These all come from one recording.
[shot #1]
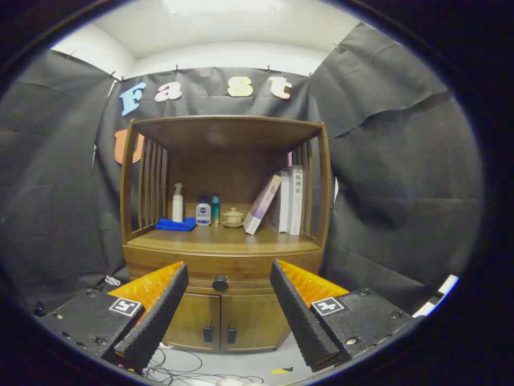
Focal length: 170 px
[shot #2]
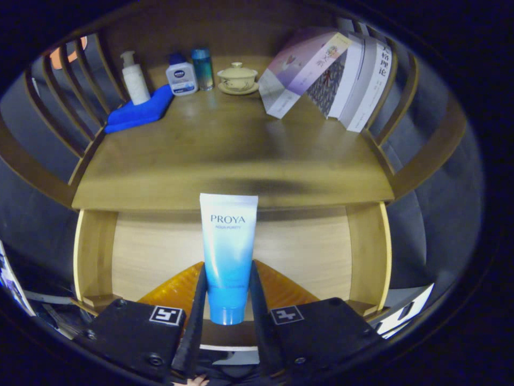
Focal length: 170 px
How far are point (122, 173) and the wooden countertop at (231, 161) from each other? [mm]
167 millimetres.
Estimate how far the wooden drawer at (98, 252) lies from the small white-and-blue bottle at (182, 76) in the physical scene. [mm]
429 millimetres.
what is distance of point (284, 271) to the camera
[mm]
254 millimetres.
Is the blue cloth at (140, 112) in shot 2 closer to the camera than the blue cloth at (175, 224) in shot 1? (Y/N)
Y.
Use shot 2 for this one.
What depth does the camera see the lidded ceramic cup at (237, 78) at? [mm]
257 millimetres.
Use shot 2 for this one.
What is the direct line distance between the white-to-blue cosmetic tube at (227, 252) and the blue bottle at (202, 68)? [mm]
393 millimetres.
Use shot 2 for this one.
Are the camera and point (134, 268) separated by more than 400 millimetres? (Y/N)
N.
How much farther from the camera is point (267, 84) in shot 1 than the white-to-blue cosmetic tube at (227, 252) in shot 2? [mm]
1055 millimetres.
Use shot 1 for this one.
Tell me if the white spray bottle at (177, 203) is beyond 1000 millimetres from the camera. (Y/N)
N.
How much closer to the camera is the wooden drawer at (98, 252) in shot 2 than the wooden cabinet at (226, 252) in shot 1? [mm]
207 millimetres.
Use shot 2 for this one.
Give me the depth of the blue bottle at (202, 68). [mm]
259 millimetres.
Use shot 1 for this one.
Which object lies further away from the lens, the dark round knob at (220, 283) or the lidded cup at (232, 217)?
The lidded cup.
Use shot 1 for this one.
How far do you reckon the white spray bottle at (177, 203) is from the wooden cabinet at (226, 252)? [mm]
373 millimetres.
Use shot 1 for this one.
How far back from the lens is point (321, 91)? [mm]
1038 millimetres.
